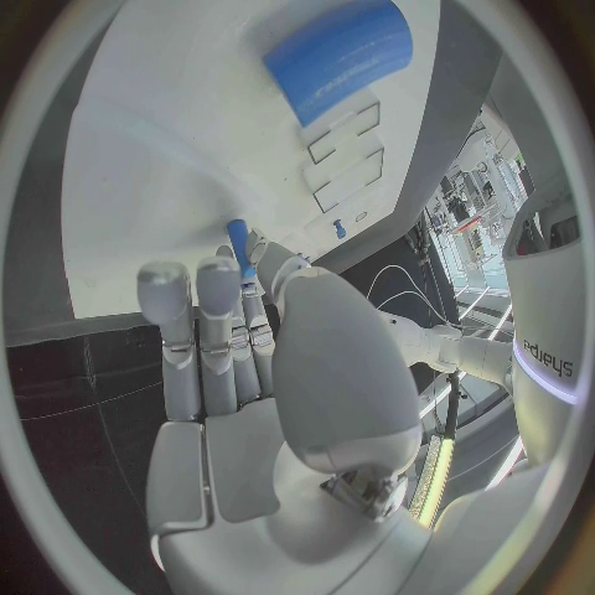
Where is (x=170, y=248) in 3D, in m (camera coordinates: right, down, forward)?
(-0.108, -0.035, 0.124)

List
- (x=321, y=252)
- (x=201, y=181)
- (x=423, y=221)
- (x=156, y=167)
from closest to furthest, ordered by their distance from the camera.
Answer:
(x=156, y=167) < (x=201, y=181) < (x=321, y=252) < (x=423, y=221)

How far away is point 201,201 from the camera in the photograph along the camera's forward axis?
0.105 metres

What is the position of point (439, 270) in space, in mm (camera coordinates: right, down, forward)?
(1196, -168, 1029)

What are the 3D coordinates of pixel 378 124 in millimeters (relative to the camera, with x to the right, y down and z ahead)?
(63, -100, 86)

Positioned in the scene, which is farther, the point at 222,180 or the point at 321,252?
the point at 321,252

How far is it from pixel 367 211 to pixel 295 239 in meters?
0.125

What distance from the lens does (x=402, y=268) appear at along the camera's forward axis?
25.46 inches

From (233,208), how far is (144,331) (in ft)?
2.683

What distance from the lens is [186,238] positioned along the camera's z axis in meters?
0.126

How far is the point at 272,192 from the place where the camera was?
0.133 meters

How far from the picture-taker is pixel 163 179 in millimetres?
74

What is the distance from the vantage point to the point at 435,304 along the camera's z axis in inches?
21.83

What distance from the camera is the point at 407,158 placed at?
0.485 feet

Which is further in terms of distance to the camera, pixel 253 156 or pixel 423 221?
pixel 423 221

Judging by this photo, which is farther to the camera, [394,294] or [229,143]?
[394,294]

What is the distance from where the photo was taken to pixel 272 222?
0.171 meters

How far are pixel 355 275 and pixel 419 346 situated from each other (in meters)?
0.397

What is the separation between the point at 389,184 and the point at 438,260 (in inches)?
54.21

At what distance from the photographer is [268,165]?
106 mm

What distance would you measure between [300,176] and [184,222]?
0.101m

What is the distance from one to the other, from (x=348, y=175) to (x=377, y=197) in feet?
0.403

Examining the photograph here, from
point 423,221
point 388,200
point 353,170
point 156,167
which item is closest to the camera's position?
point 156,167
